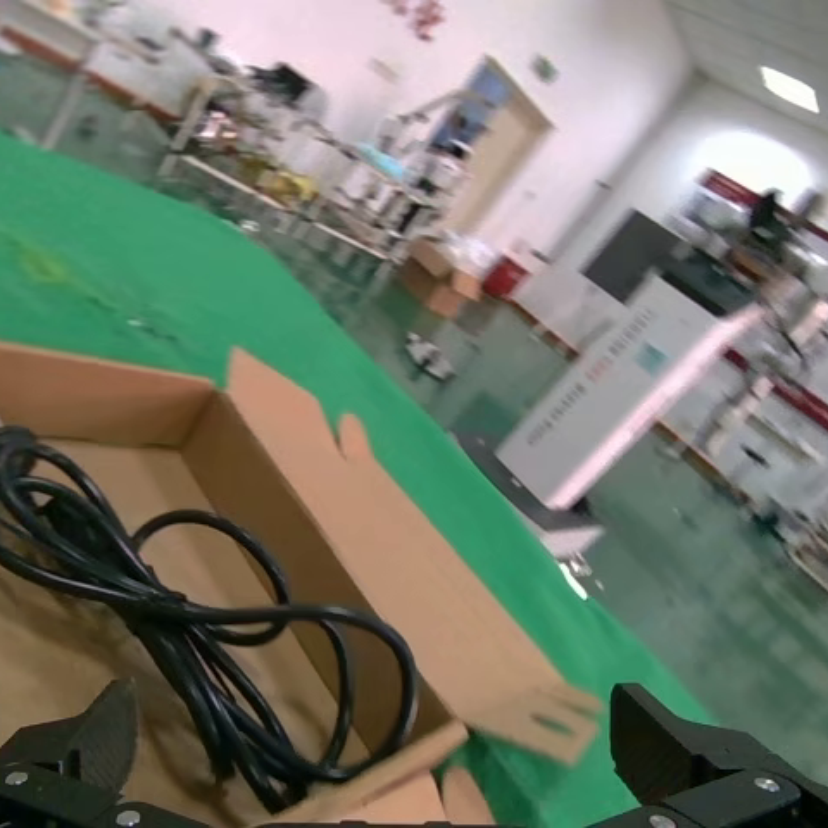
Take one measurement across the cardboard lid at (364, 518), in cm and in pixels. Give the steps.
True size ≈ 30.2 cm
Endpoints: (232, 364), (571, 761)
Size in pixels = √((571 - 232)² + (761 - 364)²) = 522 px
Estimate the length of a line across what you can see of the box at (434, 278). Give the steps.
True size ≈ 61.1 cm
Endpoints: (409, 257), (465, 305)
Size in pixels = √((465 - 409)² + (305 - 257)²) = 74 px
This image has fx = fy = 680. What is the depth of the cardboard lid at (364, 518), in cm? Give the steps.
Distance from the camera = focal length × true size / size in pixels = 680 × 30.2 / 522 = 39.3 cm
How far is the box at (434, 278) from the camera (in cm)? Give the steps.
Distance from the camera = focal length × true size / size in pixels = 680 × 61.1 / 74 = 561.5 cm
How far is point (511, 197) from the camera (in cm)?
652.7
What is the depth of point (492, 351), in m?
5.443
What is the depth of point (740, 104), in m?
6.094
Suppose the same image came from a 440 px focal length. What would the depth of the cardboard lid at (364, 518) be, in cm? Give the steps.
Distance from the camera = focal length × true size / size in pixels = 440 × 30.2 / 522 = 25.5 cm
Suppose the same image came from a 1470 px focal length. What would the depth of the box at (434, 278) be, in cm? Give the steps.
Distance from the camera = focal length × true size / size in pixels = 1470 × 61.1 / 74 = 1213.7 cm
